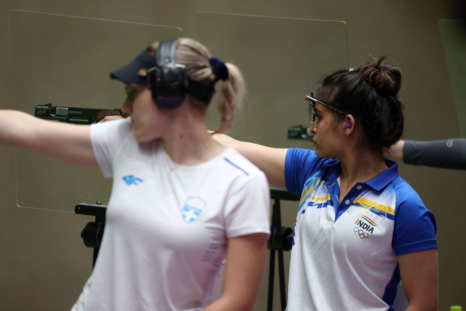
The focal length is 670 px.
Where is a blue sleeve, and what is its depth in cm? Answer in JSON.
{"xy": [413, 227], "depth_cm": 187.7}
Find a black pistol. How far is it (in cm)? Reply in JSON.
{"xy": [75, 114], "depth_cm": 216.8}
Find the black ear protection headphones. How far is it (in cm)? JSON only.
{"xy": [174, 80], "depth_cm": 151.4}
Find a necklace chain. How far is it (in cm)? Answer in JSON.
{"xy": [189, 161], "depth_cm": 159.0}
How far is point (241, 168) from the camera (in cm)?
155.5
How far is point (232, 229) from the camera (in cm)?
151.3
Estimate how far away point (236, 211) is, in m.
1.518
